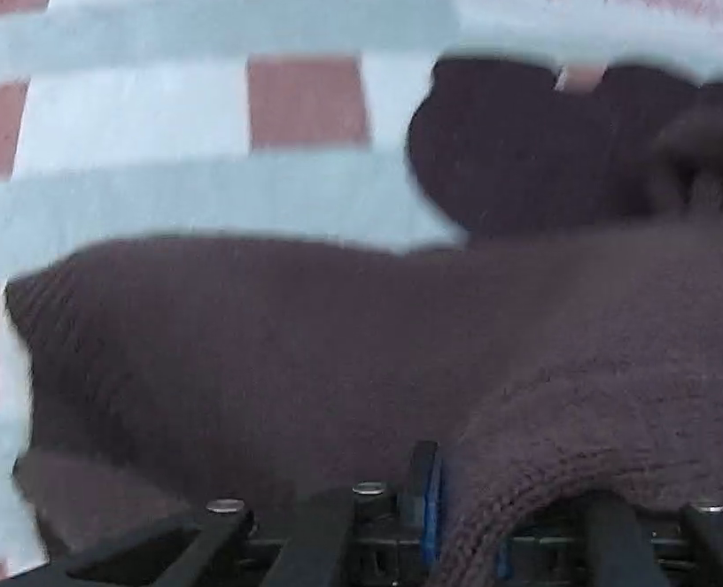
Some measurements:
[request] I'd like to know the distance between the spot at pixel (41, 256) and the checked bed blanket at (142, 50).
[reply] In the real scene, the spot at pixel (41, 256) and the checked bed blanket at (142, 50) are separated by 14.9 cm, point to point.
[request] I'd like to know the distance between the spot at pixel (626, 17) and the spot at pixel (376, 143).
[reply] In the real scene, the spot at pixel (626, 17) and the spot at pixel (376, 143) are separated by 26.3 cm, point to point.
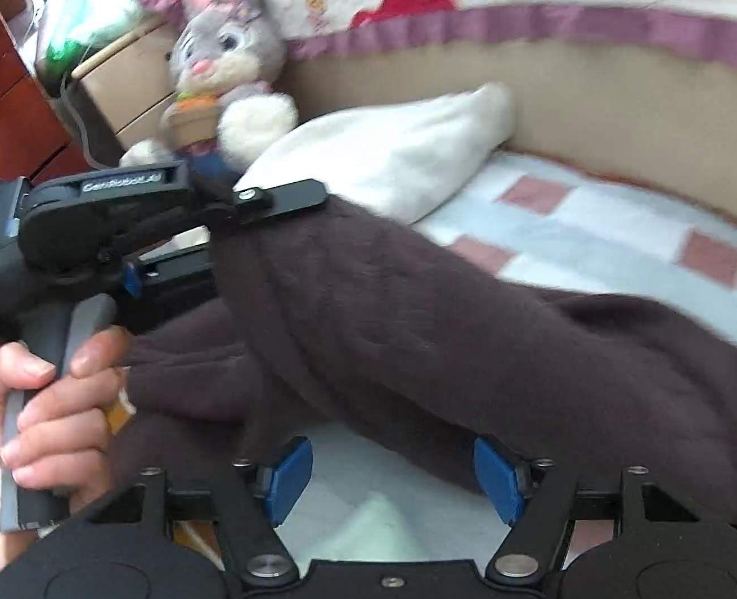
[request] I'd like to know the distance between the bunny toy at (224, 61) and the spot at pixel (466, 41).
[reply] In the real scene, the bunny toy at (224, 61) and the spot at pixel (466, 41) are separated by 37.5 cm, point to point.
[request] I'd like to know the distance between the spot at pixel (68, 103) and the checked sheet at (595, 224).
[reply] In the real scene, the spot at pixel (68, 103) and the checked sheet at (595, 224) are separated by 89.9 cm, point to point.
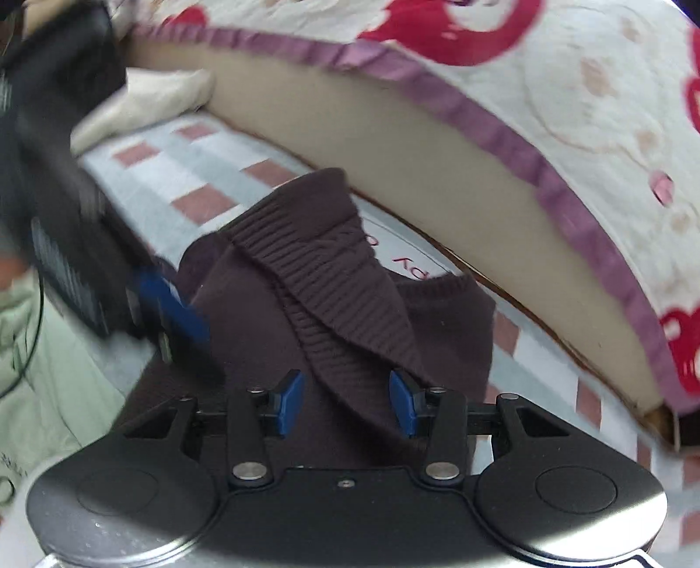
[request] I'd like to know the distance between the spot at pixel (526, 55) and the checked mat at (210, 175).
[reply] In the real scene, the spot at pixel (526, 55) and the checked mat at (210, 175) are separated by 44.6 cm, point to point.
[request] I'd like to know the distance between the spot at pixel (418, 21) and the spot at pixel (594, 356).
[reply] In the real scene, the spot at pixel (418, 21) and the spot at pixel (594, 356) are separated by 53.7 cm, point to point.
